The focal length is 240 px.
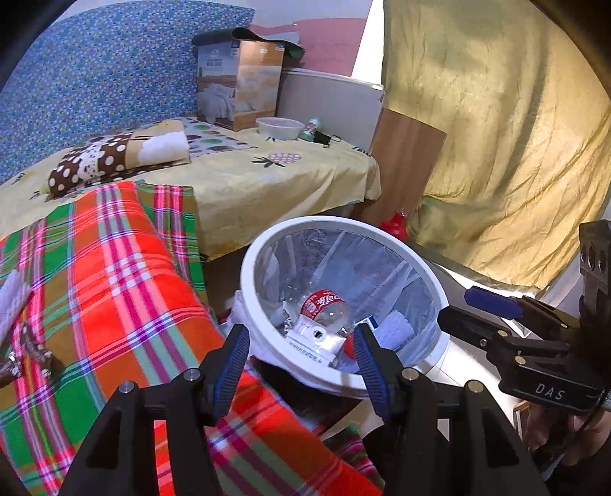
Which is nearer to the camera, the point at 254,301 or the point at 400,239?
the point at 254,301

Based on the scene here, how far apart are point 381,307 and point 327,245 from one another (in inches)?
4.99

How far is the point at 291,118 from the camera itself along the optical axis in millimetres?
1123

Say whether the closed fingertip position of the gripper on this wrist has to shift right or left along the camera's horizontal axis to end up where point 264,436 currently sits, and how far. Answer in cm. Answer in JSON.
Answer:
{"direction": "left", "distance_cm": 2.4}

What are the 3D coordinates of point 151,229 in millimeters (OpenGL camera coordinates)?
(-198, 50, -258)

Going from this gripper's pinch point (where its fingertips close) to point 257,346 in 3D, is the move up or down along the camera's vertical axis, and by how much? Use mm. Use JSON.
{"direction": "down", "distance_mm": 28}

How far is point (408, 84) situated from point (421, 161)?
366mm

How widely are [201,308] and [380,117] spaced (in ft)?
3.322

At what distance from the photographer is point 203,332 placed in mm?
170

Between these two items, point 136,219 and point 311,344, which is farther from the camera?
point 136,219

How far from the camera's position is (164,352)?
0.144 metres

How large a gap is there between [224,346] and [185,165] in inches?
26.25

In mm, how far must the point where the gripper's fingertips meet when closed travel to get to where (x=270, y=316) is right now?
204

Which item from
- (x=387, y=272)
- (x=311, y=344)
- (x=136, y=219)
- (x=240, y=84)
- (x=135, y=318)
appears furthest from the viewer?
(x=240, y=84)

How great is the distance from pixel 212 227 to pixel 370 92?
87.3cm

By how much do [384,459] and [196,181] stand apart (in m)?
0.633

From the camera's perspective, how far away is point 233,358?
0.089m

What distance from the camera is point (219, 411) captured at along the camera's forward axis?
0.066 metres

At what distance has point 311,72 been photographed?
90.1 centimetres

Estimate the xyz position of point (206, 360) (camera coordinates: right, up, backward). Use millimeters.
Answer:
(-39, -37, -85)

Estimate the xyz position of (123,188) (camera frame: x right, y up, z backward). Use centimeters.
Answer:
(-30.7, 13.6, -29.8)

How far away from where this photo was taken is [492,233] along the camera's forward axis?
78.2cm

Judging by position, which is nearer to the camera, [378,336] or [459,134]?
[378,336]

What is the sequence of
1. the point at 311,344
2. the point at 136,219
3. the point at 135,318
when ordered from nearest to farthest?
the point at 135,318 < the point at 311,344 < the point at 136,219

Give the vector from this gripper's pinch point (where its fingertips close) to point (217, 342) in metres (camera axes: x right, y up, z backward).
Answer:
(-0.068, -0.024, -0.040)

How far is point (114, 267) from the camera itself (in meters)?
0.176

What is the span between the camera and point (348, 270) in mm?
365
